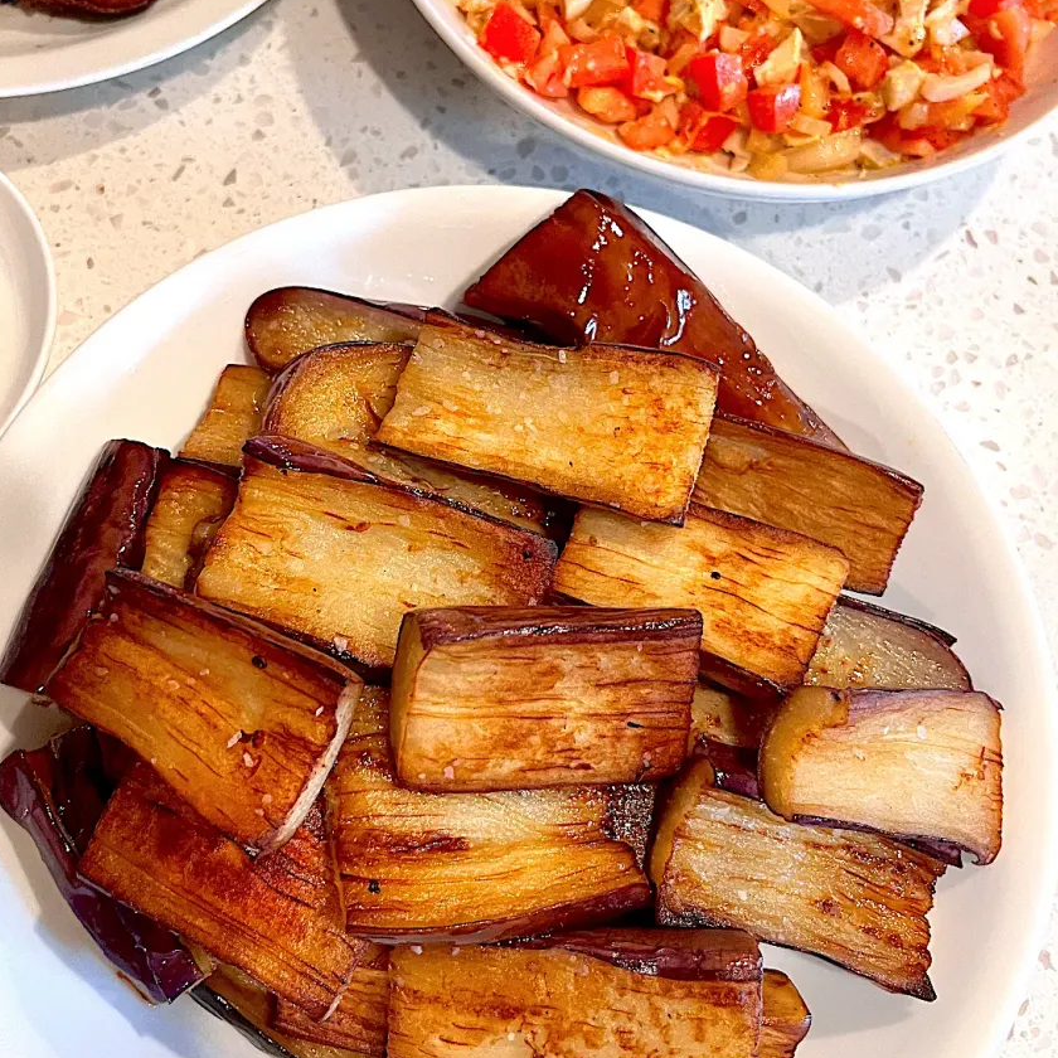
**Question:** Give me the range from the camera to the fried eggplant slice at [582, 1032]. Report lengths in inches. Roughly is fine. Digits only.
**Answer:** 14

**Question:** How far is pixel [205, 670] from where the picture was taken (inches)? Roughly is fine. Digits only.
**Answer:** 14

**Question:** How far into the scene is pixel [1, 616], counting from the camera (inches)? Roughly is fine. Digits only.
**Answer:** 15

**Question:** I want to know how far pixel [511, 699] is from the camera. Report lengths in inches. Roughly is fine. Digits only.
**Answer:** 14

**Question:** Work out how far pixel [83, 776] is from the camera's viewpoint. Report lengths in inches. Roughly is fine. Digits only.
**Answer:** 15

